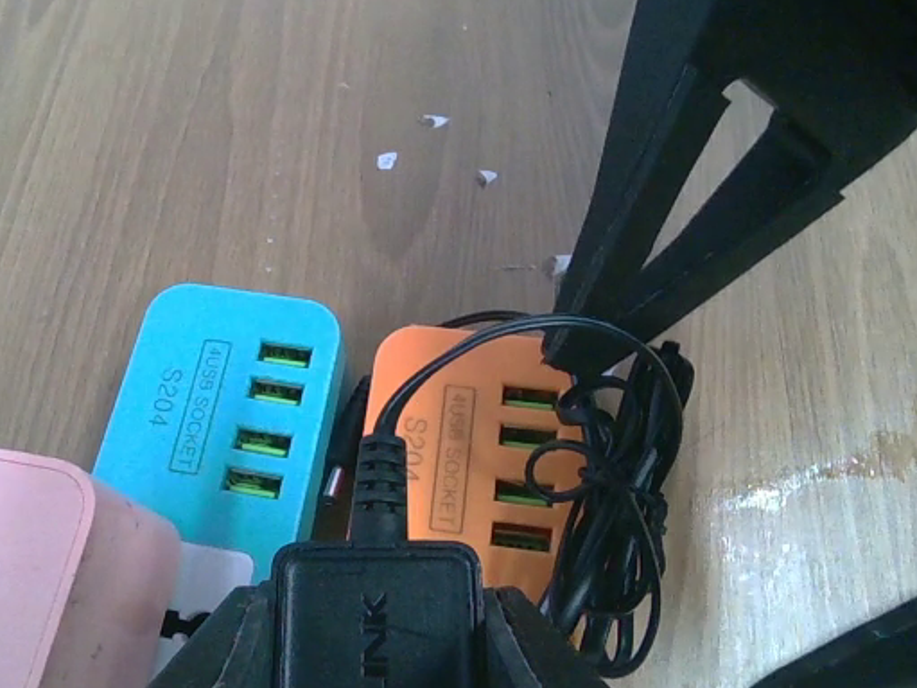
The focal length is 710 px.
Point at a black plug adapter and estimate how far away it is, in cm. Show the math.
Location: (379, 660)
Endpoints: (275, 672), (481, 672)
Span in pixels = 481 - 275 = 206 px
Real span ~ 2.4 cm
Depth = focal length * real span / span in pixels = 710 * 2.4 / 206 = 8.3 cm
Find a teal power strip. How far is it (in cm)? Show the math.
Location: (216, 442)
Endpoints: (109, 419), (324, 462)
Span in pixels = sqrt((324 - 109)**2 + (462 - 419)**2) = 219 px
Real span ~ 5.0 cm
Depth = focal length * real span / span in pixels = 710 * 5.0 / 219 = 16.2 cm
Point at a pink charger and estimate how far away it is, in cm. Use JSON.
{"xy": [20, 627], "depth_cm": 10.3}
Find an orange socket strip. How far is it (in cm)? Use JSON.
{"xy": [471, 426], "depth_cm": 15.6}
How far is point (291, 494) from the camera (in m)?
0.153
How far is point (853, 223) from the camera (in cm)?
20.6
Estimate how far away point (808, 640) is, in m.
0.165
